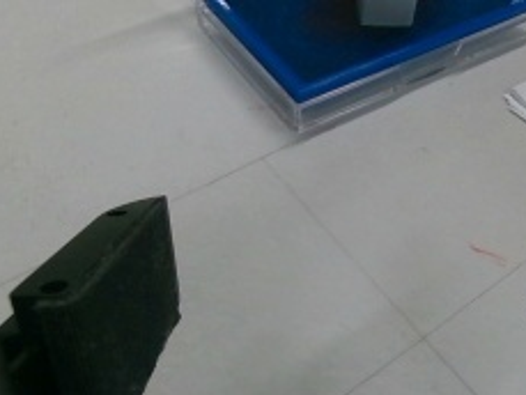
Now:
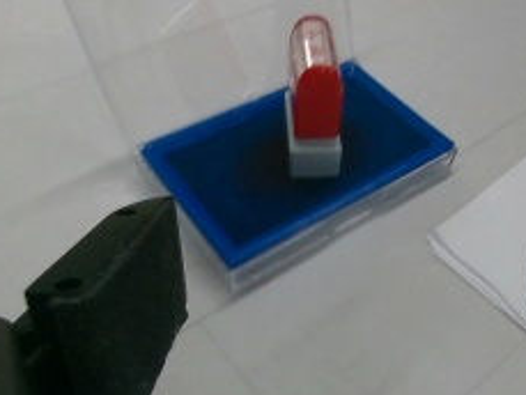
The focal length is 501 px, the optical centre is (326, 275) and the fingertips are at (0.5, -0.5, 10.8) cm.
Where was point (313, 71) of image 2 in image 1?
out of view
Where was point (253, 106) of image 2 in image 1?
out of view
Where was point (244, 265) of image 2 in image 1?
[312, 100]
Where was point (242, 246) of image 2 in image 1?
[310, 82]
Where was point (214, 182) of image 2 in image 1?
[280, 26]
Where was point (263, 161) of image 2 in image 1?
[331, 8]
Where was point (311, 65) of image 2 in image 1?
out of view
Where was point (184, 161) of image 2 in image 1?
[248, 6]
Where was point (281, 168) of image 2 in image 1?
[350, 15]
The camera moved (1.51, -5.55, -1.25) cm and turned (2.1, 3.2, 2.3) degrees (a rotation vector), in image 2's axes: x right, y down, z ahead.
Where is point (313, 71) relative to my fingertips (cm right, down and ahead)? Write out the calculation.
In image 1: out of view, so can't triangulate
Estimated depth ≈ 19.3 cm
Right of the camera = (x - centre x) · depth / focal length = (313 - 326) · 19.3 / 501 = -0.5 cm
Down from the camera = (y - centre y) · depth / focal length = (71 - 275) · 19.3 / 501 = -7.9 cm
Offset = (right, down, depth) - fingertips = (-0.5, -7.9, 19.3) - (0.5, -0.5, 10.8) = (-1.0, -7.4, 8.5) cm
Between the fingers? no
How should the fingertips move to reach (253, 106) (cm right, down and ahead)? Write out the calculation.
In image 1: out of view, so can't triangulate
Estimated depth ≈ 25.6 cm
Right of the camera = (x - centre x) · depth / focal length = (253 - 326) · 25.6 / 501 = -3.7 cm
Down from the camera = (y - centre y) · depth / focal length = (106 - 275) · 25.6 / 501 = -8.6 cm
Offset = (right, down, depth) - fingertips = (-3.7, -8.6, 25.6) - (0.5, -0.5, 10.8) = (-4.2, -8.1, 14.8) cm
Between the fingers? no
